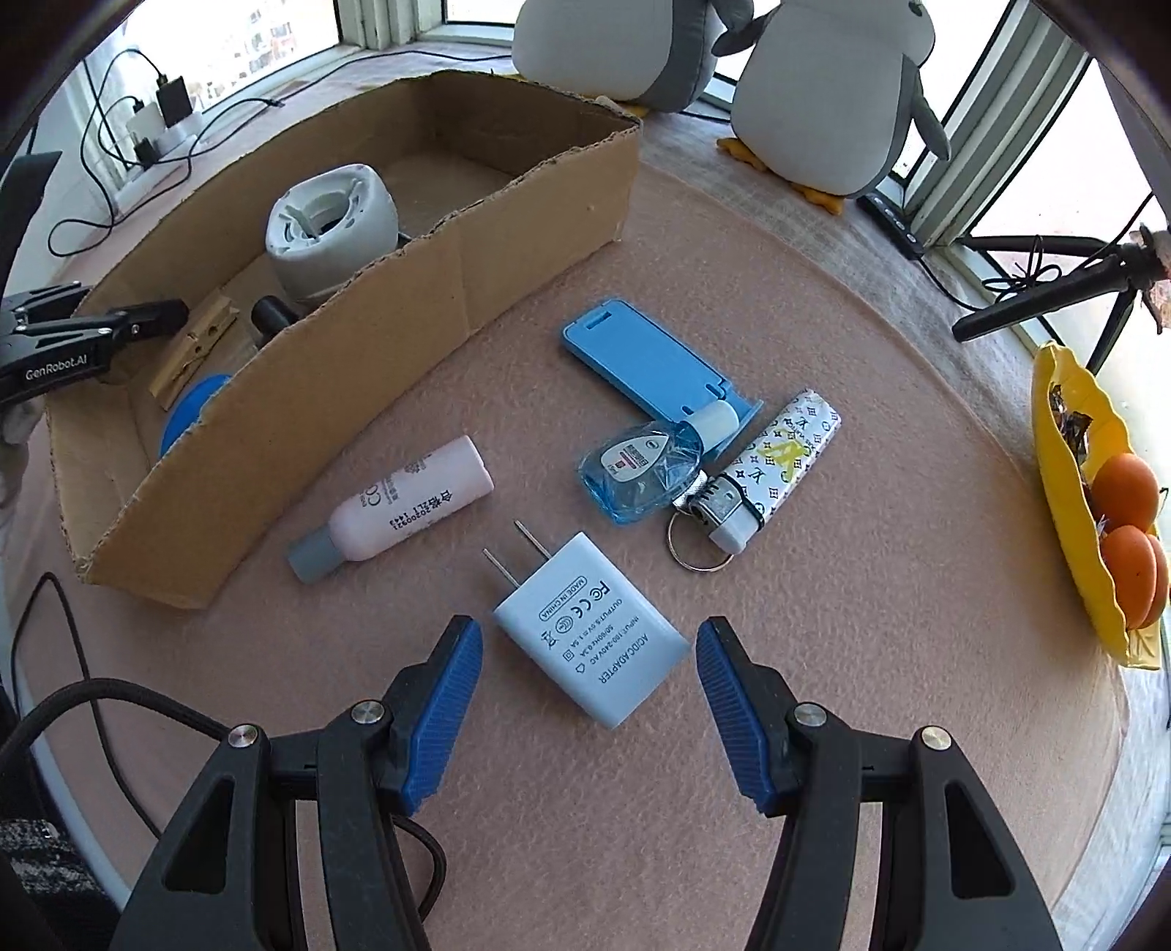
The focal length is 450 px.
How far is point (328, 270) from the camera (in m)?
0.13
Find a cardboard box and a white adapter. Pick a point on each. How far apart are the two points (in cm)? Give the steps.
Cardboard box: at (489, 213), depth ~ 11.2 cm
White adapter: at (579, 619), depth ~ 11.8 cm
Difference in the image plane ~ 12.1 cm
Depth difference = 11.8 - 11.2 = 0.6 cm
Distance = sqrt(difference in the image plane**2 + depth difference**2) = sqrt(12.1**2 + 0.6**2) = 12.1 cm
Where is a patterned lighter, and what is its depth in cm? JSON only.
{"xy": [733, 503], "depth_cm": 14.2}
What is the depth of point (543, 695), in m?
0.13
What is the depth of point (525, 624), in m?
0.12
